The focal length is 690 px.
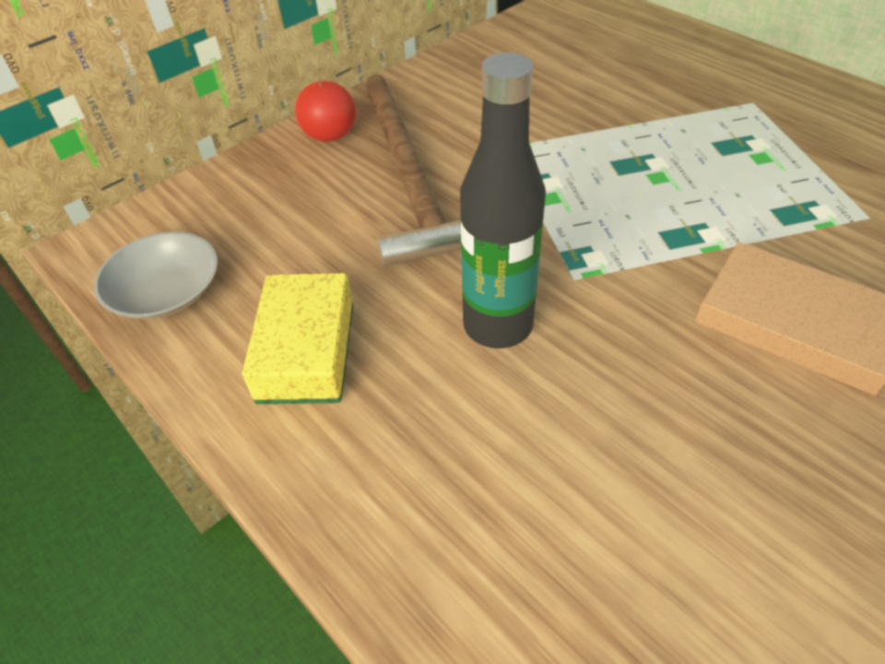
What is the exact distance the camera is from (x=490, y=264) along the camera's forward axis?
495 millimetres

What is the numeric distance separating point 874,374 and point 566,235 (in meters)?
0.276

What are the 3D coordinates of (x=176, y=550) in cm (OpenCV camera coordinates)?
(-54.7, 44.9, 141.5)

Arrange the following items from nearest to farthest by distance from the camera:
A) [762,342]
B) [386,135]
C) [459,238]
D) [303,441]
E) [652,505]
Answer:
1. [652,505]
2. [303,441]
3. [762,342]
4. [459,238]
5. [386,135]

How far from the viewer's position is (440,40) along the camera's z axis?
114.7cm

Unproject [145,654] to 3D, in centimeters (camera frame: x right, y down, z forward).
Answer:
(-55.5, 60.2, 128.4)

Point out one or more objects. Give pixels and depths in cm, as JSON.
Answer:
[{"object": "bottle", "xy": [501, 211], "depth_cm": 45.9}, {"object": "bowl", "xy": [156, 275], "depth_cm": 63.2}]

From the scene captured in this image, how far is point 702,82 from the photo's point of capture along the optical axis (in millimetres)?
818

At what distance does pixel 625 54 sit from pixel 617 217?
31.7 centimetres

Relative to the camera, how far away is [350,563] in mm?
453

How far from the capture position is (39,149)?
2.613ft

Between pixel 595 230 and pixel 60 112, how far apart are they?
24.41 inches

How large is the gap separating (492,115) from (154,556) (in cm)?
130.6

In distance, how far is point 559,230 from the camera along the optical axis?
657mm

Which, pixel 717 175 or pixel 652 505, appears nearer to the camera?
pixel 652 505

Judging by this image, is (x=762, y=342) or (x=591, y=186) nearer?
(x=762, y=342)

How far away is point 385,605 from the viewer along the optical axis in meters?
0.434

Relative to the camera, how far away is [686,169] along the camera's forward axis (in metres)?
0.711
